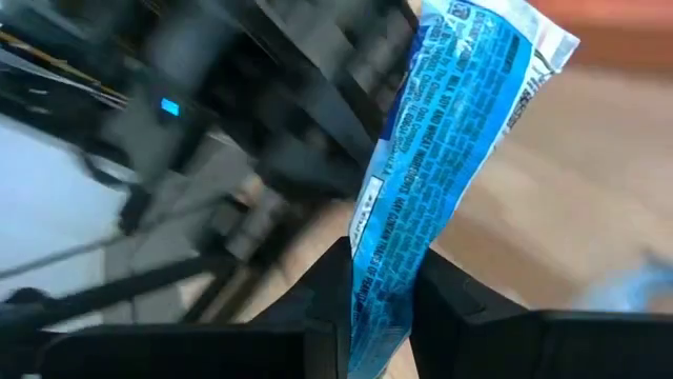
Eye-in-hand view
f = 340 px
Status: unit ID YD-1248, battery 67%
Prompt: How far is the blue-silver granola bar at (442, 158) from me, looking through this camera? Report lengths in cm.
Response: 8.0

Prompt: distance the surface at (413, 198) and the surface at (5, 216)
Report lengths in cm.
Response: 240.1

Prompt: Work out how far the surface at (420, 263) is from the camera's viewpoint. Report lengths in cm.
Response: 8.2

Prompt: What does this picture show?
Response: A black gripper holds up a blue wrapped packet covered in small print, with blurry dark equipment and a tan surface behind it.

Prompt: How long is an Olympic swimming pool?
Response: An Olympic swimming pool is 50 metres long.

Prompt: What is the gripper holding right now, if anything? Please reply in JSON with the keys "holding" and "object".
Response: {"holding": true, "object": "blue and silver snack wrapper"}

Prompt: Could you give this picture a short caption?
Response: Snack bar in a robot's grip

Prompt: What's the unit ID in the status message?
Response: The unit ID is YD-1248.

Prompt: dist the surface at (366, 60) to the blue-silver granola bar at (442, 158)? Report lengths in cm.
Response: 12.7

